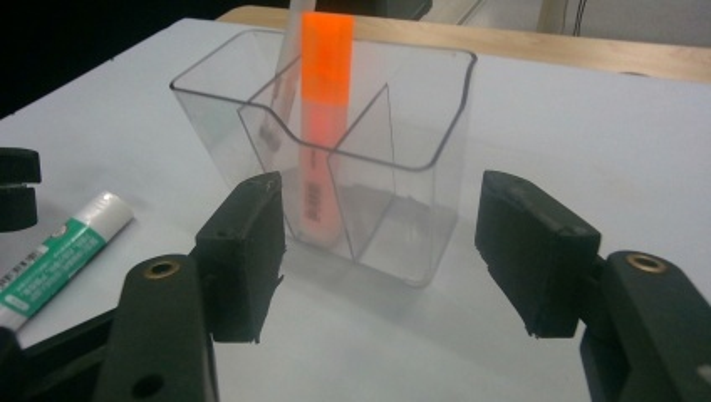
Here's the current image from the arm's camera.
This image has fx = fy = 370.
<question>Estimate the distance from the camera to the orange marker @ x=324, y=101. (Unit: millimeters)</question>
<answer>Approximately 177 millimeters.</answer>
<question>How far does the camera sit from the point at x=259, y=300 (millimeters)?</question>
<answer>Approximately 81 millimeters.</answer>
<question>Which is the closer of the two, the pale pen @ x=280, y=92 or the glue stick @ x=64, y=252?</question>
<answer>The pale pen.</answer>
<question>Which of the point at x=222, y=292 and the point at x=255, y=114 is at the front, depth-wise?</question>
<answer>The point at x=222, y=292.</answer>
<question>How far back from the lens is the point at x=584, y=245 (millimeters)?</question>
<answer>Approximately 72 millimeters.</answer>
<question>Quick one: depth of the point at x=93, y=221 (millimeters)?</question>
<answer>Approximately 230 millimeters.</answer>
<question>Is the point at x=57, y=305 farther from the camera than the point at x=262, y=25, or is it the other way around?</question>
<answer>The point at x=262, y=25.</answer>
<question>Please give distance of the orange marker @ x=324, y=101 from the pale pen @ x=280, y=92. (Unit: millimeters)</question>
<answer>Approximately 21 millimeters.</answer>
